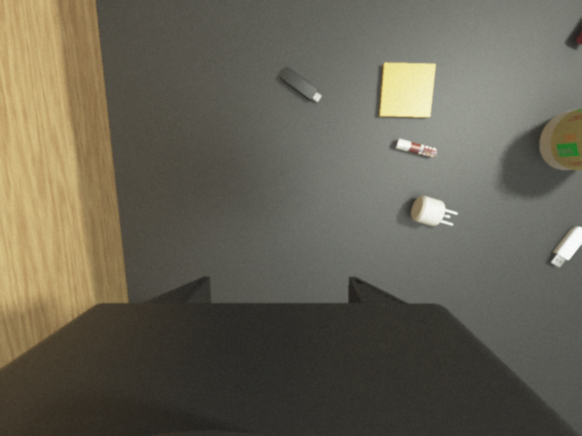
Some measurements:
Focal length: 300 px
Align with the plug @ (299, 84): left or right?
I'd say right.
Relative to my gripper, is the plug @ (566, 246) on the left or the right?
Should be right.
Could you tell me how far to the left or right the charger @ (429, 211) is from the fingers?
I'd say 0.150 m right.
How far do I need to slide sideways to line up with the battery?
It comes to 0.139 m right.
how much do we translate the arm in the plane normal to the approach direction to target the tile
Approximately 0.126 m right and 0.145 m up.
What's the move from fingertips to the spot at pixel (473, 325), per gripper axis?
0.229 m right, 0.131 m down and 0.204 m forward to reach the spot at pixel (473, 325).
